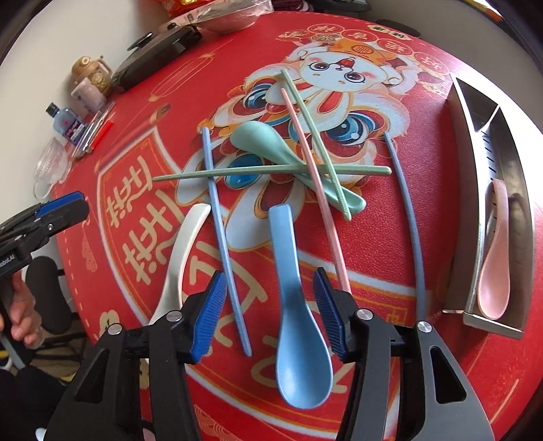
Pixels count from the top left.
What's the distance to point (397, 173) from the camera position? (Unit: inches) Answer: 5.7 in.
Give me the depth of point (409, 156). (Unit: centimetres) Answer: Around 15.1 cm.
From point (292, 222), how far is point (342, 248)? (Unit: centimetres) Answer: I'd say 4.1 cm.
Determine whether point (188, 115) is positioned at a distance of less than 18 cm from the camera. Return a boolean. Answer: false
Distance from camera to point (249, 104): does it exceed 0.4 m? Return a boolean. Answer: false
